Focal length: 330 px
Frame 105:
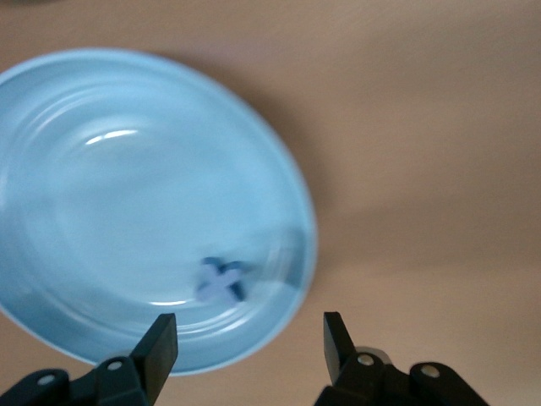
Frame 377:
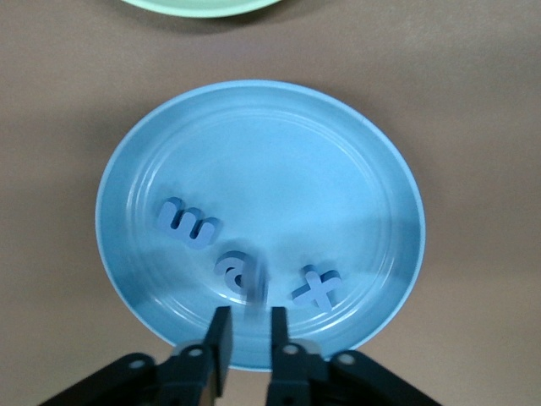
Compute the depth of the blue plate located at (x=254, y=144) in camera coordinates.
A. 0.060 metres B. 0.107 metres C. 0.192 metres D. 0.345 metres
C.
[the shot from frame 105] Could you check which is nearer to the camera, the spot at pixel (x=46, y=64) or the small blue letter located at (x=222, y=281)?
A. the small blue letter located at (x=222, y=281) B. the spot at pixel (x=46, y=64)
B.
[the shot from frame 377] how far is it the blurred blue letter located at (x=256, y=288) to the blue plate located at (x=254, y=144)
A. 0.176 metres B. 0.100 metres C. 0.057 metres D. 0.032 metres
B.
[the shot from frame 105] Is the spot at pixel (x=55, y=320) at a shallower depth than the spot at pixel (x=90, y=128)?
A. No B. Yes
A.
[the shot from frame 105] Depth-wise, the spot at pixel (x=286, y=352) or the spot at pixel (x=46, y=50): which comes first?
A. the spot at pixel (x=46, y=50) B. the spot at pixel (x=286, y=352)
A.
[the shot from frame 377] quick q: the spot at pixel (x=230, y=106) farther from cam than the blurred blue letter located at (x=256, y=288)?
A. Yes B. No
B.
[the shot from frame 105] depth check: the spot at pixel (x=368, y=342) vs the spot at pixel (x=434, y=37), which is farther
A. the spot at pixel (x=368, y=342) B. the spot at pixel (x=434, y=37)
A.
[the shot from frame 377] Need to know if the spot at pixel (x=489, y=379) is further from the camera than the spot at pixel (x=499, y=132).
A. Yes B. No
A.
